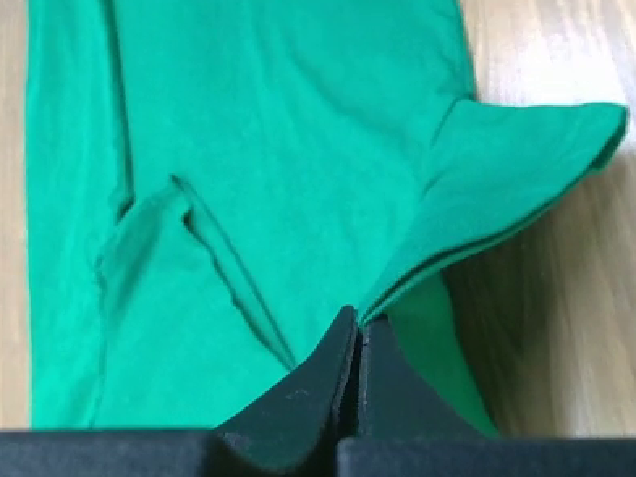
> Tell me which of the spot at pixel (x=510, y=168) and the spot at pixel (x=353, y=160) is more distant from the lens.
the spot at pixel (x=353, y=160)
> Find the distance between the spot at pixel (x=201, y=304) and the camera.
38.5 centimeters
> Guess how far the spot at pixel (x=322, y=146) is from the lens.
35.3 centimeters
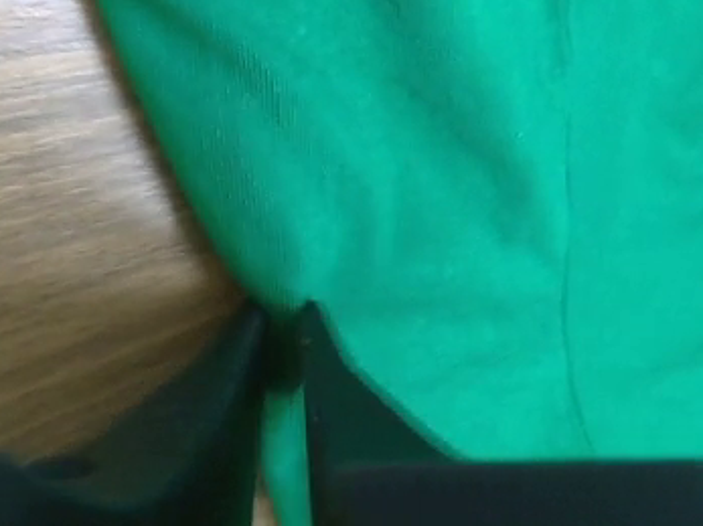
> Tell me which of the spot at pixel (x=333, y=437) and the spot at pixel (x=260, y=251) is more distant from the lens.
the spot at pixel (x=260, y=251)
> Find the distance between the spot at pixel (x=11, y=63) and the camera.
11.1 centimeters
> Guess how far the spot at pixel (x=501, y=363) is from the lens.
19.5 centimeters
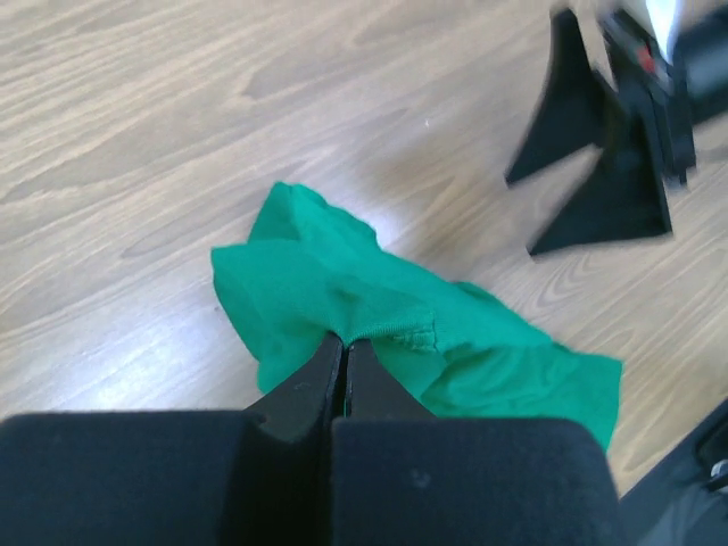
> Tell me which of the spot at pixel (x=176, y=512) and the spot at pixel (x=180, y=201) is more distant from the lens.
the spot at pixel (x=180, y=201)
> Find the distance between the spot at pixel (x=88, y=230) and the camera.
31.7 centimeters
> Guess how far the spot at pixel (x=160, y=200) is from the lens.
33.2 centimeters
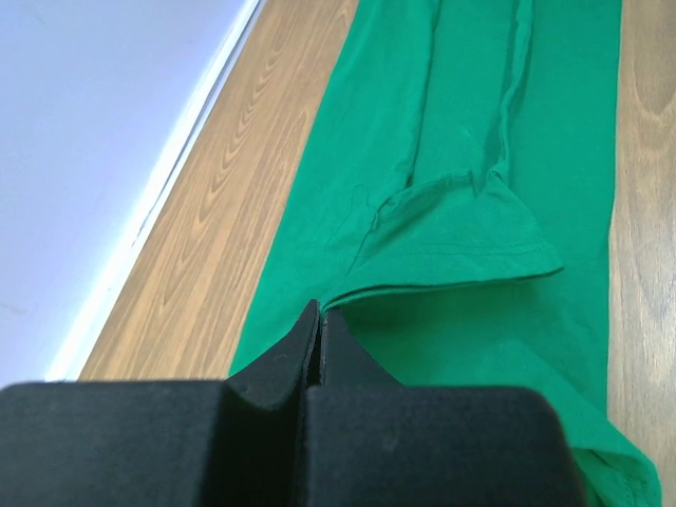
> Find the distance between the spot at pixel (x=630, y=53) and the camera.
32.9 centimeters
> Guess how far the spot at pixel (x=223, y=369) is from the lens.
33.9 centimeters
